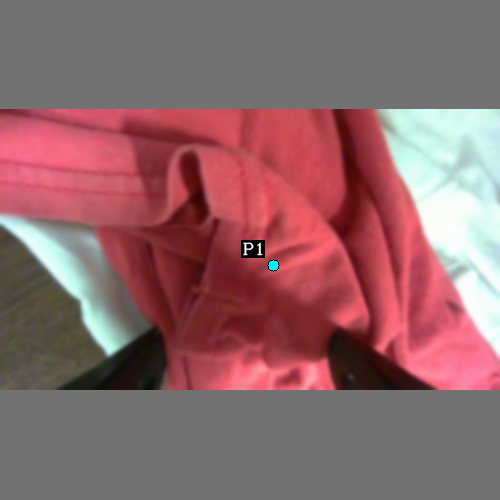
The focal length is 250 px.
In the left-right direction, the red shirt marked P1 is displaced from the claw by 0.9 cm right.
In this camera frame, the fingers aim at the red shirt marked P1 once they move up.
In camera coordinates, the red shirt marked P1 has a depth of 8.8 cm.
